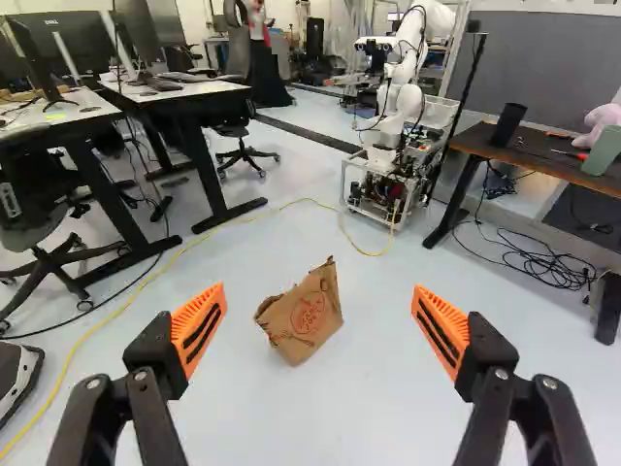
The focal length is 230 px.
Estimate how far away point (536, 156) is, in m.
0.962
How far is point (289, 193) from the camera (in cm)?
194.7
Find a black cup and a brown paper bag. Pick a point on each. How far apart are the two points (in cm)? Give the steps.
Black cup: at (514, 112), depth ≈ 94.2 cm
Brown paper bag: at (298, 319), depth ≈ 88.9 cm
Offset across the image ≈ 121.8 cm
Depth offset = 94.2 - 88.9 = 5.3 cm
Total distance = √(offset across the image² + depth offset²) = √(121.8² + 5.3²) = 121.9 cm
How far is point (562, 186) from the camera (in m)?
1.301
